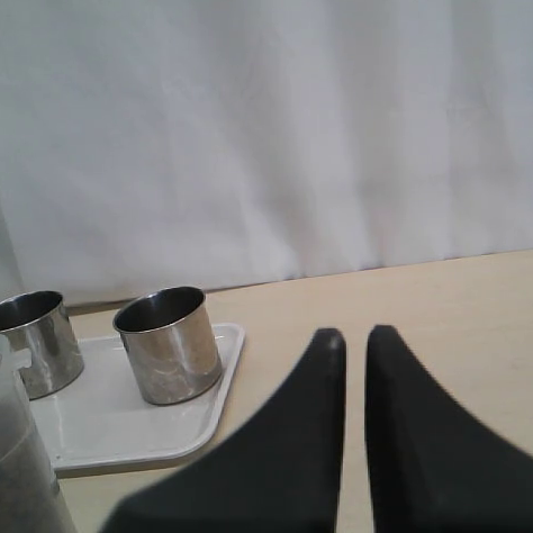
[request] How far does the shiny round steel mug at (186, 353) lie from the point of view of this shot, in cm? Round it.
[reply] 50 cm.
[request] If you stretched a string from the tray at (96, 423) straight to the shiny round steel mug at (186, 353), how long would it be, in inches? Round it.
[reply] 4 in.
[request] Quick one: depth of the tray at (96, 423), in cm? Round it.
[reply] 50 cm.
